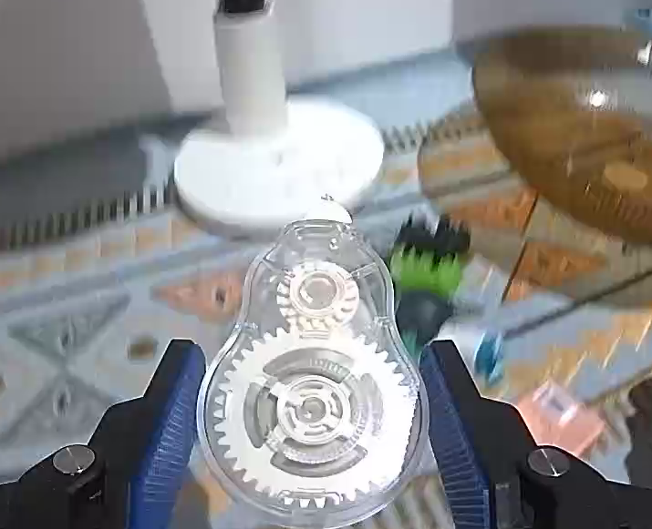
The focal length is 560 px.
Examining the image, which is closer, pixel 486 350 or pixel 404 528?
pixel 404 528

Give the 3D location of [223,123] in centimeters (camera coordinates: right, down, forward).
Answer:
(-8.4, -11.5, 44.5)

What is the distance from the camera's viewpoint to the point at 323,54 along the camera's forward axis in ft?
1.569

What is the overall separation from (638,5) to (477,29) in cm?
23.7

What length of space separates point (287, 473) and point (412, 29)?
18.46 inches

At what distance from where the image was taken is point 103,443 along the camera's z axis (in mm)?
85

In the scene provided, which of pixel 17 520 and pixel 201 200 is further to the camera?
pixel 201 200

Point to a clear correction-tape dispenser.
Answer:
(311, 376)

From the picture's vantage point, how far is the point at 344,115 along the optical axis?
44.2 centimetres

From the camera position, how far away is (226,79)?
1.286ft

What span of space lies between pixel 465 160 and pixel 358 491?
0.350m

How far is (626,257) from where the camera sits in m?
0.335

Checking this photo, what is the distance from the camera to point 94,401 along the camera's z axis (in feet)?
0.928

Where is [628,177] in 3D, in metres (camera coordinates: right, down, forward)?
(0.239, -0.064, 0.393)

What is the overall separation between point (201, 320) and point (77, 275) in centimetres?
10.1

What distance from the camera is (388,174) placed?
413 millimetres

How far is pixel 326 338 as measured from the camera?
0.119 m

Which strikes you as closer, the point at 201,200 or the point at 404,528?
the point at 404,528

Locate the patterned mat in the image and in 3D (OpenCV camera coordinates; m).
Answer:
(22, 376), at (-0.178, 0.070, 0.293)
